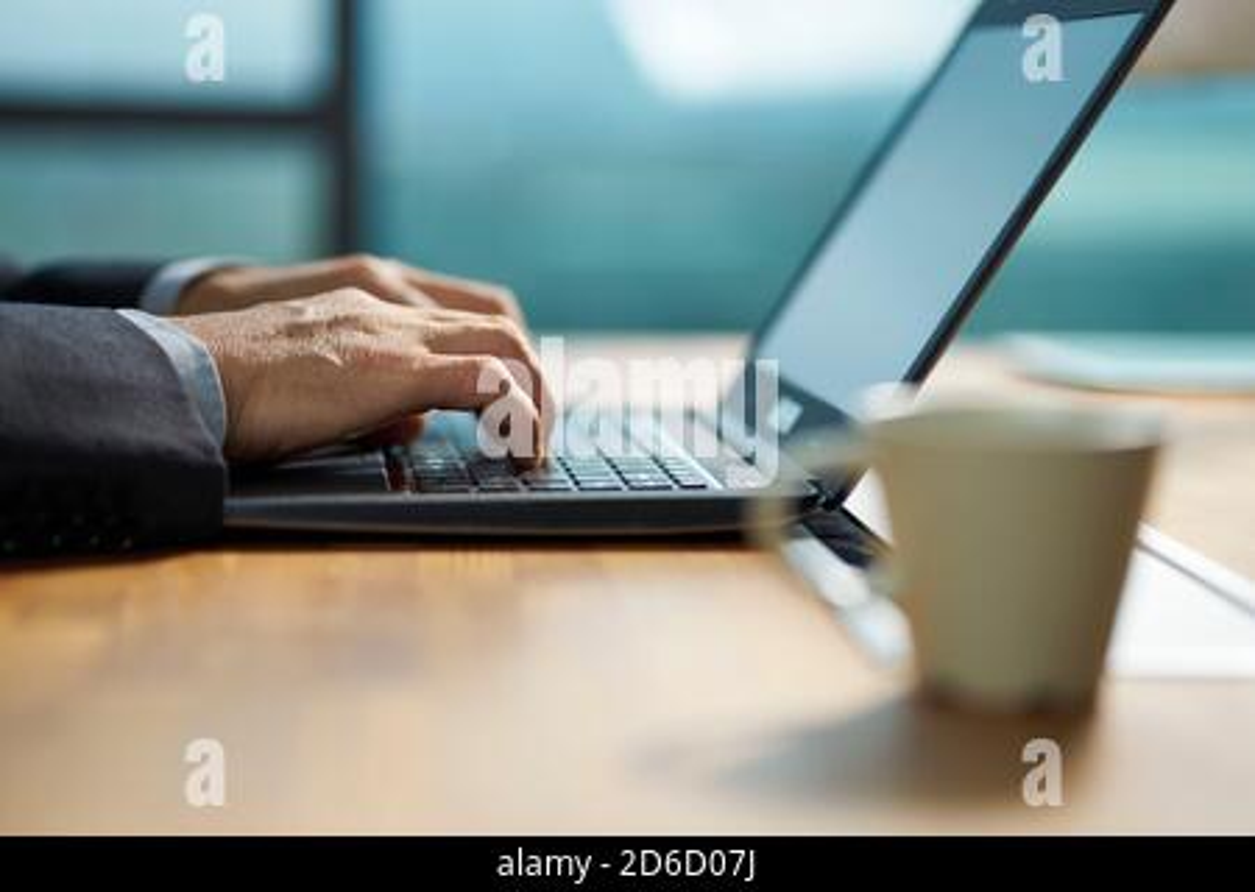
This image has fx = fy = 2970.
Prompt: What's nearer the camera in this picture, the laptop screen at column 938, row 204 or the white ceramic cup at column 1002, row 539? Use a full sentence.
Response: The nearer to the camera, of the laptop screen at column 938, row 204 and the white ceramic cup at column 1002, row 539, is the white ceramic cup.

Prompt: So how far away from us is the laptop keyboard at column 553, row 478 in this picture? Use a full sentence.
Response: Looking through the camera, the laptop keyboard at column 553, row 478 is about 43.4 inches away.

Prompt: What's the distance to the point at column 1086, row 611 from the camera position? Use a full sentence.
Response: The point at column 1086, row 611 sits 33.5 inches from the camera.

Prompt: Which object, the point at column 1058, row 662 or the point at column 966, row 294, has more distance to the camera? Use a full sentence.
Response: Of the pair the point at column 1058, row 662 and the point at column 966, row 294, the one farther out is the point at column 966, row 294.

Prompt: From where this photo was taken, how far away is the light blue shirt cuff at column 188, row 369? Use a full sentence.
Response: From the viewpoint of this photo, the light blue shirt cuff at column 188, row 369 is 41.8 inches away.

